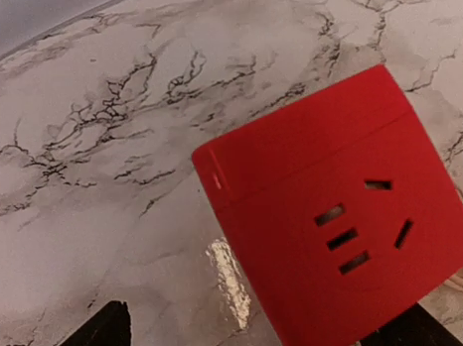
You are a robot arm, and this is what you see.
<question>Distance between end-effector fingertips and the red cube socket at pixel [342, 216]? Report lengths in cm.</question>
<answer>My estimate: 4.5 centimeters.</answer>
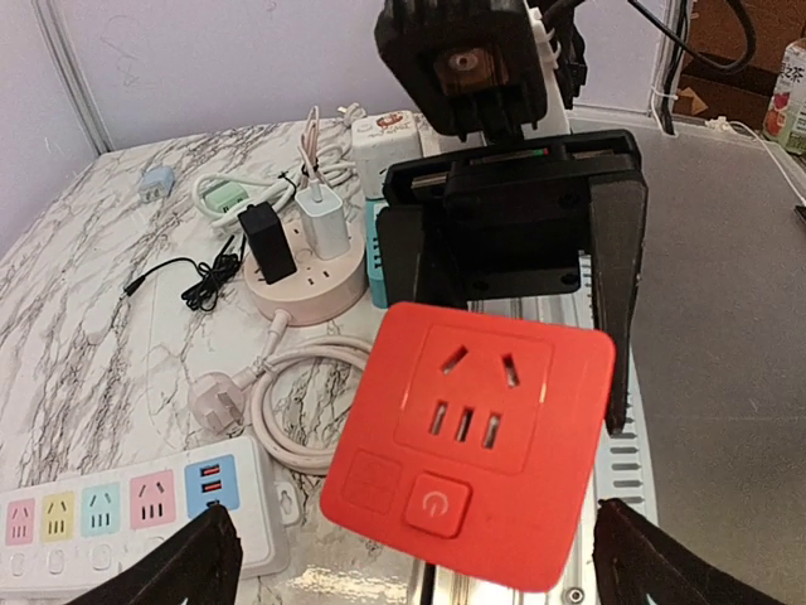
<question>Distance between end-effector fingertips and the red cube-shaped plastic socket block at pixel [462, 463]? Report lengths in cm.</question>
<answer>My estimate: 2.3 centimeters.</answer>
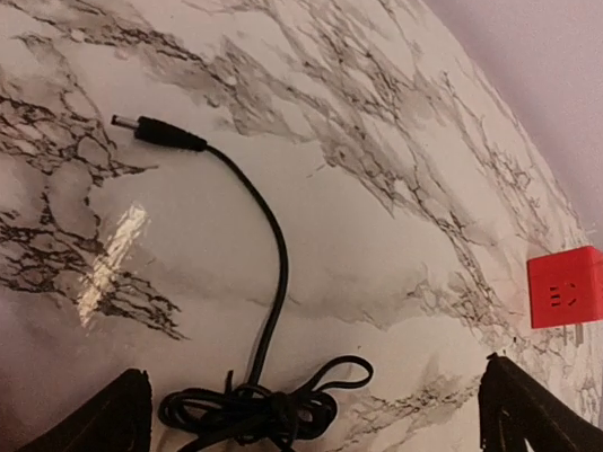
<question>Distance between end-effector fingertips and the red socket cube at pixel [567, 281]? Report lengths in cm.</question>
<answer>My estimate: 25.4 centimeters.</answer>
